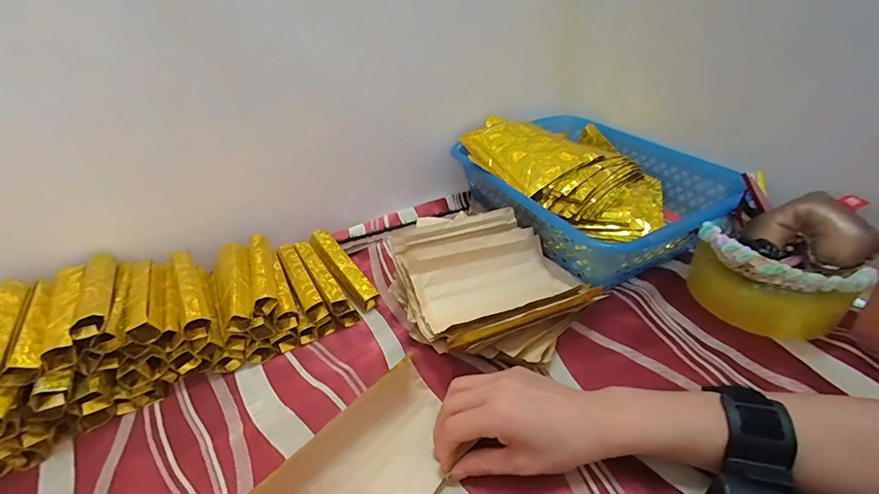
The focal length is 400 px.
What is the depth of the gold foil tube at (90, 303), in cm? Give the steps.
Endpoints: (105, 253), (84, 339)
Real span: about 8.5 cm
Apparent span = sqrt((105 - 84)^2 + (339 - 253)^2) = 89 px
Distance = focal length * real span / apparent span = 400 * 8.5 / 89 = 38.2 cm
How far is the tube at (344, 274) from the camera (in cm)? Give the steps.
Endpoints: (313, 231), (374, 306)
Real span: about 11.8 cm
Apparent span = sqrt((374 - 313)^2 + (306 - 231)^2) = 97 px
Distance = focal length * real span / apparent span = 400 * 11.8 / 97 = 48.7 cm
